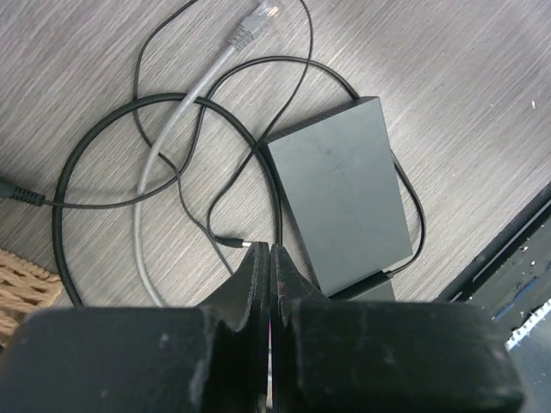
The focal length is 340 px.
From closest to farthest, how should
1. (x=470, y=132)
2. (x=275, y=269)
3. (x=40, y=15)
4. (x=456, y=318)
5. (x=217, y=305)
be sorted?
(x=456, y=318), (x=217, y=305), (x=275, y=269), (x=40, y=15), (x=470, y=132)

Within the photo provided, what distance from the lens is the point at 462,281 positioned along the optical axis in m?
0.403

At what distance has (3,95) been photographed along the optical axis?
0.749ft

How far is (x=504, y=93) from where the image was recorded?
1.099 ft

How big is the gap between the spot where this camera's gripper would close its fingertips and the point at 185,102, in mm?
154

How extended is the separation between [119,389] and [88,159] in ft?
0.866

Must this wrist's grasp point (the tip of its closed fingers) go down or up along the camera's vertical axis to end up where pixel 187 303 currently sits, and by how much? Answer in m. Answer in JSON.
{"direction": "down", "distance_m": 0.069}

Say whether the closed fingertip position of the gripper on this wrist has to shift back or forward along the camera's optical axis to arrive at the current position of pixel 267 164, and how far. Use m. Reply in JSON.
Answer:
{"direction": "forward", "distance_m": 0.139}

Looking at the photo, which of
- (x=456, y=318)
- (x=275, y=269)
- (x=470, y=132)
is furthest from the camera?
(x=470, y=132)

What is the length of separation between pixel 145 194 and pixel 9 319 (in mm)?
117

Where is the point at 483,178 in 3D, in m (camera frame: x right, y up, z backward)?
(0.222, 0.032, -0.360)

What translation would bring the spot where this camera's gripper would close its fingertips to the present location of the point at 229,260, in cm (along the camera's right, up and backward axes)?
(-3.9, -2.9, -15.9)

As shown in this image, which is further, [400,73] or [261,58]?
[400,73]

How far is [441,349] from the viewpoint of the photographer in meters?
0.032

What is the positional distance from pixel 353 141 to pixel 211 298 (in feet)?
0.724

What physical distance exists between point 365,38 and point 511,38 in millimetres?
155

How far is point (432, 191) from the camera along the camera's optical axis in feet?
1.138

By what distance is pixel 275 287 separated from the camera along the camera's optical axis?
9.3 centimetres

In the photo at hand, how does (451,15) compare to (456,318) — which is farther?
(451,15)

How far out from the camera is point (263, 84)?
0.272 metres

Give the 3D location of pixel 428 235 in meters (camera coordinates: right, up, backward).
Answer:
(0.164, -0.029, -0.363)

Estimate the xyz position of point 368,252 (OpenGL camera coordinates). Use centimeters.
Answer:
(8.7, -4.1, -31.6)

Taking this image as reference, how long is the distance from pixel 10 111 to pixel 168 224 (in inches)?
5.30

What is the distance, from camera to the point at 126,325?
3.3 cm

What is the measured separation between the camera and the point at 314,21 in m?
0.267

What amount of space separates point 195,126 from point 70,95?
9.0 cm

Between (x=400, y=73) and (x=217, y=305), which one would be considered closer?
(x=217, y=305)
